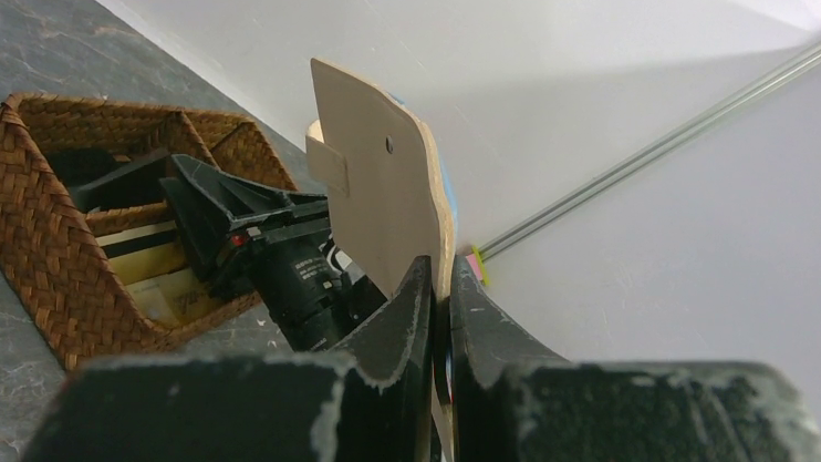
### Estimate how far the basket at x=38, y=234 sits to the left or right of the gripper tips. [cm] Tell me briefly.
Roughly 26.2 cm left.

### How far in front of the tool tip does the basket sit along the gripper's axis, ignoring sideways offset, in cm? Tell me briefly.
Close to 10.3 cm.

